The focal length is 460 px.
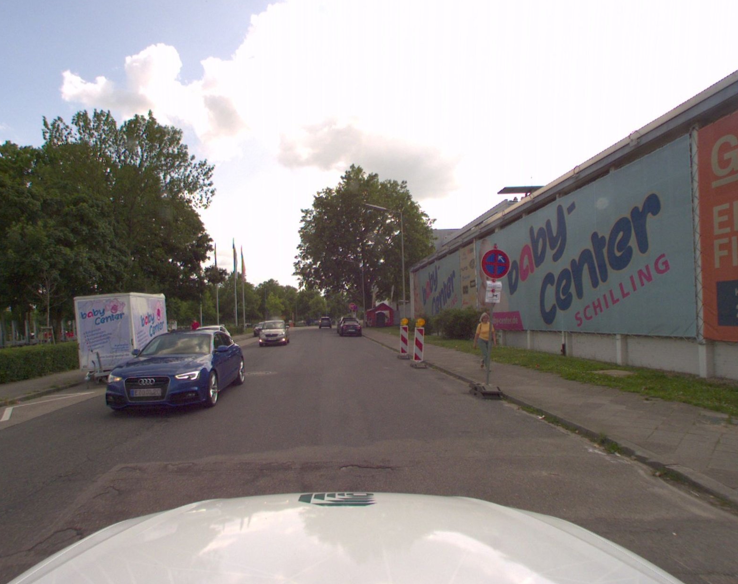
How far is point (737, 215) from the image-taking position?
13.1m

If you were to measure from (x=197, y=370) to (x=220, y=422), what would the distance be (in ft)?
5.29

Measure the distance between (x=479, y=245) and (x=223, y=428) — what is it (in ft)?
92.8

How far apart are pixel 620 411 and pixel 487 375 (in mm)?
4345

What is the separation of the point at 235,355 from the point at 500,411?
586 centimetres

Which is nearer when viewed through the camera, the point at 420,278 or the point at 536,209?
the point at 536,209

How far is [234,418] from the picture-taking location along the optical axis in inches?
273

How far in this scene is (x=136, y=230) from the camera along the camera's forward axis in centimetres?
3440

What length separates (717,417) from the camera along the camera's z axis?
260 inches

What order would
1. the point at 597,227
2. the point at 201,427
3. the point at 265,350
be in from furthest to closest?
the point at 265,350 → the point at 597,227 → the point at 201,427

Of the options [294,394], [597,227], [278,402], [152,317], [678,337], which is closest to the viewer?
[278,402]

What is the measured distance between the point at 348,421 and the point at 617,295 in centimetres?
1479

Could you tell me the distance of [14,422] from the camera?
7.17 m

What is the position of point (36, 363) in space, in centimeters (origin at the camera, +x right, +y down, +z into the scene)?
(-1070, 226, 1376)

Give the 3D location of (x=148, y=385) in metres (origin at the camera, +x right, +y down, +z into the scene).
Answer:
(-3.88, 1.62, 7.64)

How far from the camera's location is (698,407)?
7.24 meters

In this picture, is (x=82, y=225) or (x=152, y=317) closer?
(x=152, y=317)

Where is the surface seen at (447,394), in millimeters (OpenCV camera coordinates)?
(1488, 2008, 9092)

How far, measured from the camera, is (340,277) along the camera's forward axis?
6306 centimetres

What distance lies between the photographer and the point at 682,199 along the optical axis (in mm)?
14838

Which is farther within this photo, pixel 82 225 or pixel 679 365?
pixel 82 225

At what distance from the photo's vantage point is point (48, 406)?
8.69 meters

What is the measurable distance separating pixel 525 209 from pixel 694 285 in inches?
454
